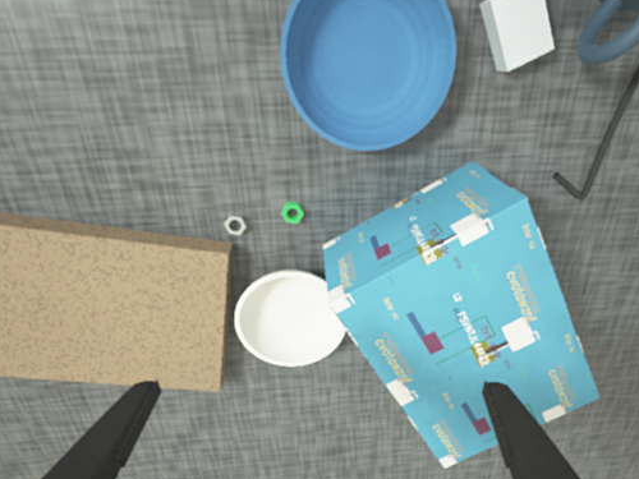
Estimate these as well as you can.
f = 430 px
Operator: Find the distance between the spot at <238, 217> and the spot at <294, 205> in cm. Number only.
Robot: 4.0
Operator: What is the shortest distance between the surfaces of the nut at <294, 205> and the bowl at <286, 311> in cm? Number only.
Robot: 3.4
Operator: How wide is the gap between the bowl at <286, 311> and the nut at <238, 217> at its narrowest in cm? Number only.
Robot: 3.4
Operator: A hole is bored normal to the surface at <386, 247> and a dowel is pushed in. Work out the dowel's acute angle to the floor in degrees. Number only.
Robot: 0
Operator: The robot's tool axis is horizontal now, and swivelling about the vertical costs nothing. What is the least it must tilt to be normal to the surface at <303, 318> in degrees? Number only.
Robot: 90
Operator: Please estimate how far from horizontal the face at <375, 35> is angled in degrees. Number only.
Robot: 0
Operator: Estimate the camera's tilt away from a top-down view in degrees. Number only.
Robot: 22
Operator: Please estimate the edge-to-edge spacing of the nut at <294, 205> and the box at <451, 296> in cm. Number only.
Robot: 2.7
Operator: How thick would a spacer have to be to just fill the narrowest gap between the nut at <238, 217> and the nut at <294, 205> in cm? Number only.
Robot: 2.7
